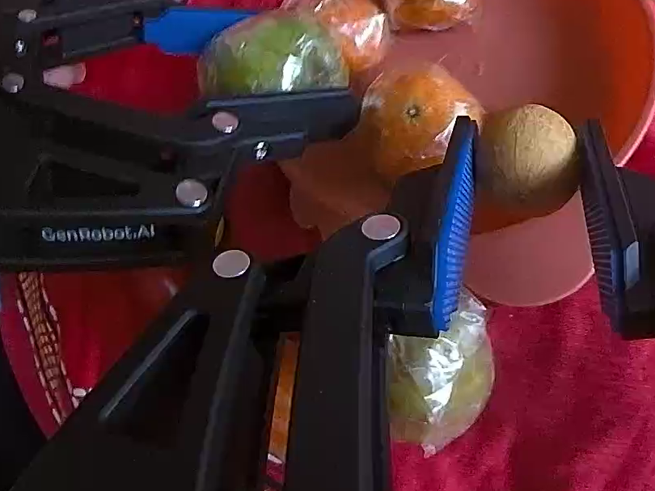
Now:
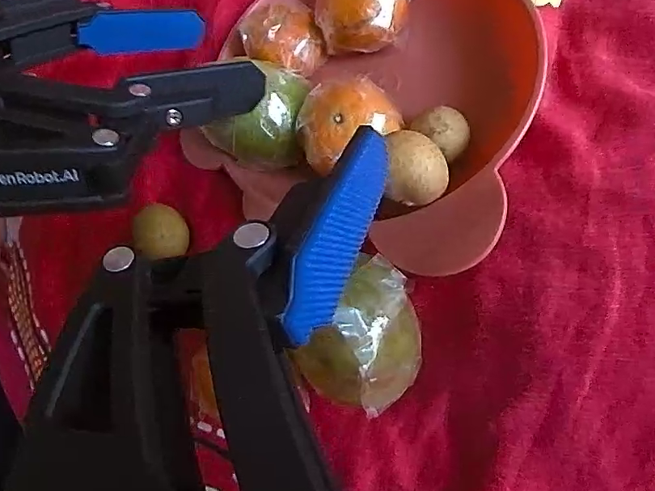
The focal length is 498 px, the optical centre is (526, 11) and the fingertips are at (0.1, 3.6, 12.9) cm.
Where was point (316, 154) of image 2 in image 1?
[391, 153]
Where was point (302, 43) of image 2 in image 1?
[372, 23]
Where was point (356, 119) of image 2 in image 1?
[435, 110]
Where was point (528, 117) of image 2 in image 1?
[643, 125]
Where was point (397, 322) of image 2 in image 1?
[474, 360]
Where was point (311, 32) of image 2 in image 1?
[376, 6]
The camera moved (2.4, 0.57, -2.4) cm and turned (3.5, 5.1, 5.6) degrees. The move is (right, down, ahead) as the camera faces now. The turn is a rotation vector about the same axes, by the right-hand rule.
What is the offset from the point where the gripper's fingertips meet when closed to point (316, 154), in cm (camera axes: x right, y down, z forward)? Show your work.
Same point in image 1: (391, 153)
Lens distortion: too large to triangulate
Estimated depth ≈ 16.0 cm
Right of the camera ≈ -7.4 cm
Down from the camera ≈ 5.0 cm
Offset = (right, down, depth) - fingertips = (-7.4, 5.0, 16.0) - (0.1, 3.6, 12.9) = (-7.5, 1.4, 3.1) cm
If I closed now, would that point be between the fingertips? no
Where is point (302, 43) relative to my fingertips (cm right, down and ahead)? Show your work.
Same point in image 1: (372, 23)
Lens distortion: too large to triangulate
Estimated depth ≈ 20.3 cm
Right of the camera ≈ -9.8 cm
Down from the camera ≈ 1.4 cm
Offset = (right, down, depth) - fingertips = (-9.8, 1.4, 20.3) - (0.1, 3.6, 12.9) = (-9.9, -2.2, 7.4) cm
If I closed now, would that point be between the fingertips? no
